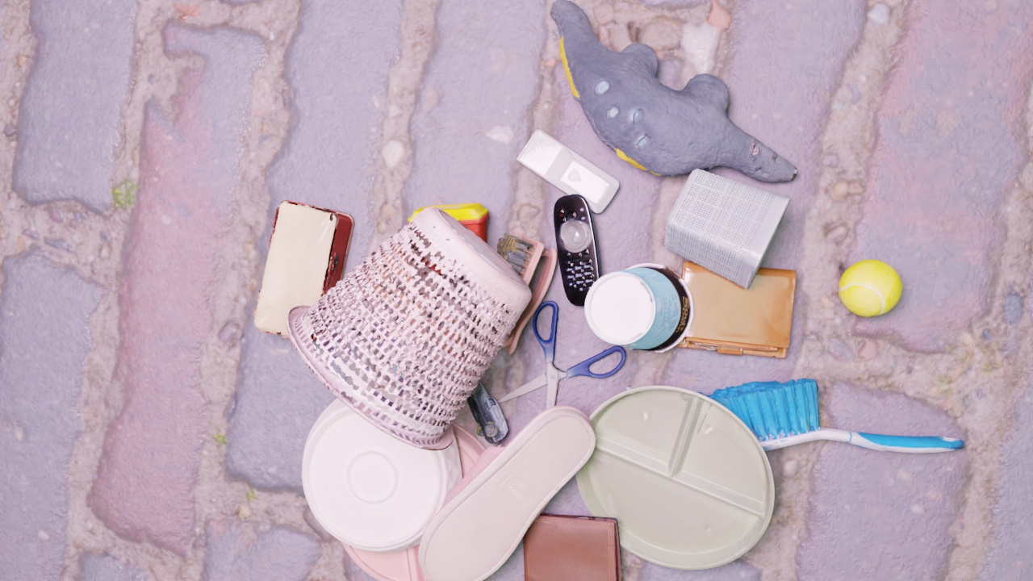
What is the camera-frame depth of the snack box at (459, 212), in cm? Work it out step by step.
Edge pixels: (407, 218), (487, 240)
Physical span across the line of sight ≈ 10.0 cm
Span in pixels = √((487 − 407)² + (240 − 218)²) = 83 px
Focal length ≈ 740 px
Distance from the camera = focal length × physical span / span in pixels = 740 × 10.0 / 83 = 89.2 cm
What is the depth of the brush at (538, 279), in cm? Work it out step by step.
Edge pixels: (505, 234), (514, 352)
Physical span across the line of sight ≈ 14.4 cm
Span in pixels = √((514 − 505)² + (352 − 234)²) = 118 px
Distance from the camera = focal length × physical span / span in pixels = 740 × 14.4 / 118 = 90.3 cm
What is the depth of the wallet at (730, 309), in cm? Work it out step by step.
Edge pixels: (681, 277), (796, 277)
Physical span across the line of sight ≈ 13.6 cm
Span in pixels = 796 − 681 = 115 px
Distance from the camera = focal length × physical span / span in pixels = 740 × 13.6 / 115 = 87.5 cm
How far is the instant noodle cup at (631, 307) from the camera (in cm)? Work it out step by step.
Edge pixels: (584, 307), (691, 307)
Physical span across the line of sight ≈ 12.2 cm
Span in pixels = 691 − 584 = 107 px
Distance from the camera = focal length × physical span / span in pixels = 740 × 12.2 / 107 = 84.4 cm
